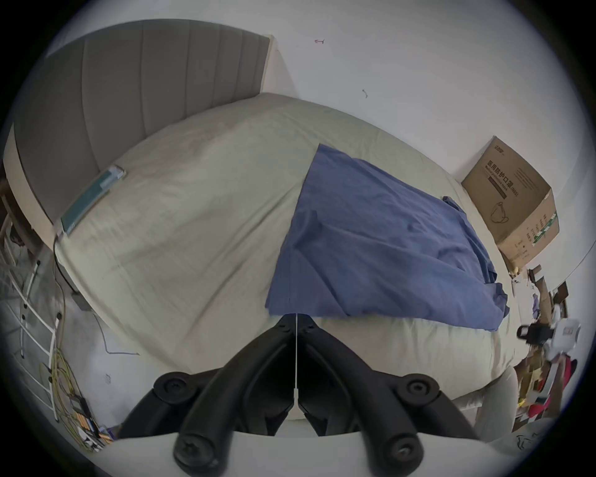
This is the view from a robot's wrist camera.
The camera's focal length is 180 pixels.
* **viewer distance to the spot at (375, 252):** 23 cm.
* **depth of the spot at (213, 257):** 17 cm.
* **more remote of the spot at (357, 107) and the spot at (306, 257):** The spot at (357, 107).
* **farther target (the spot at (305, 311), the spot at (371, 280)):** The spot at (371, 280).
* **the spot at (421, 311) depth (from camera):** 19 cm.
* **the spot at (305, 311) → the spot at (375, 252) length:** 13 cm.
